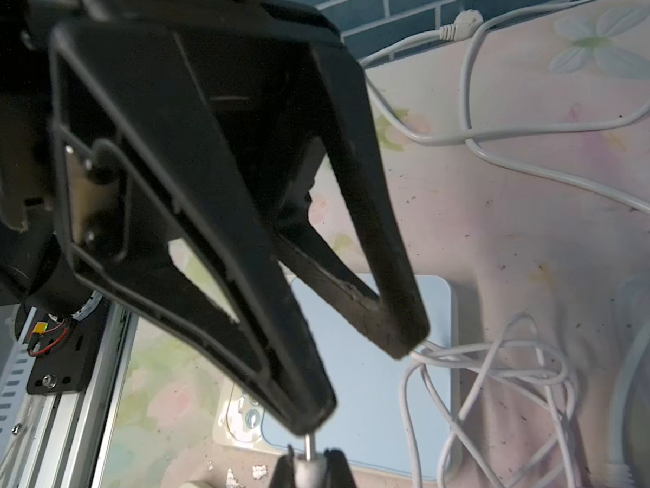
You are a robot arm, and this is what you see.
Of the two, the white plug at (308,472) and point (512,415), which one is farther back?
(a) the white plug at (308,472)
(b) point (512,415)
b
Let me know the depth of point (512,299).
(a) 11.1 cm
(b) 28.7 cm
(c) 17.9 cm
b
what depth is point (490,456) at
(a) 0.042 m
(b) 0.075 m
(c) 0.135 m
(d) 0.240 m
d
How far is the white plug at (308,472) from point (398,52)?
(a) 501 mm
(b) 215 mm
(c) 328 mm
a
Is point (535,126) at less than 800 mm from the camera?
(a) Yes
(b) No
a
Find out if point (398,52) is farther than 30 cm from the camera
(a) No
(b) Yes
b
